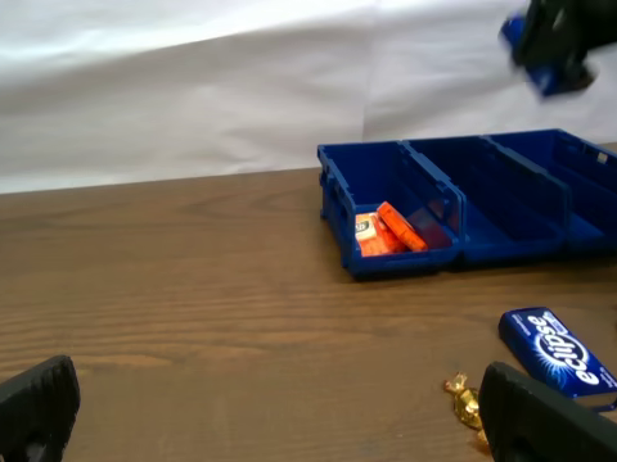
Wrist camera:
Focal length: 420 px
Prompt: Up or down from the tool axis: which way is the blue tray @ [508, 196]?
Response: Down.

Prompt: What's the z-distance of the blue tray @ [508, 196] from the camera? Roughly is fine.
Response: 441 millimetres.

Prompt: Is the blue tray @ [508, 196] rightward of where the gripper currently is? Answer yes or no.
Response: Yes.

